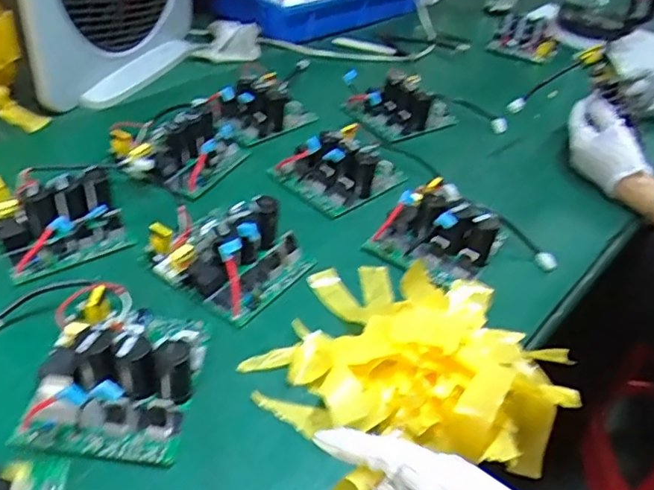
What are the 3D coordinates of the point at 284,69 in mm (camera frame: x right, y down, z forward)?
(-79, -325, 1084)

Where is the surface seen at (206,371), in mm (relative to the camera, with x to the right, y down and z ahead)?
(-102, 107, 497)

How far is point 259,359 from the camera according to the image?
0.51 metres

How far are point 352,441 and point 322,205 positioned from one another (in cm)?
39.3

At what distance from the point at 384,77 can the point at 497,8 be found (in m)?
0.61

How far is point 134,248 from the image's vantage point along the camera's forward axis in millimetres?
602

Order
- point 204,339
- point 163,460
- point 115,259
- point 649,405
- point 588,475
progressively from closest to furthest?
point 163,460 → point 204,339 → point 115,259 → point 588,475 → point 649,405

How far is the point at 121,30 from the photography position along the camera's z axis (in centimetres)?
86.8

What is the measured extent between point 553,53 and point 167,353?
1.00 meters

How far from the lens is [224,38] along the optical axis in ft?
3.29

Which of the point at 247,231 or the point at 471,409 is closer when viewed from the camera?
the point at 471,409

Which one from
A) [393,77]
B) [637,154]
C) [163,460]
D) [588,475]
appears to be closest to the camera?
[163,460]

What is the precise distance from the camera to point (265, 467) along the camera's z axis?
0.44 metres

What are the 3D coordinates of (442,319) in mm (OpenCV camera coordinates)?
(96, 63, 496)

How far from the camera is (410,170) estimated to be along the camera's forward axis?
30.07 inches

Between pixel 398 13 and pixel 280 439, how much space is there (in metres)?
0.99

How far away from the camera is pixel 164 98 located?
84.6 cm

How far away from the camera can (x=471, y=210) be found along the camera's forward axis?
658 mm

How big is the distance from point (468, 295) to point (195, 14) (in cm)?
79.7

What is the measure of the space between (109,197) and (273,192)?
194mm

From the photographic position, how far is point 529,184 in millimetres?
822

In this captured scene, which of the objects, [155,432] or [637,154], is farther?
[637,154]
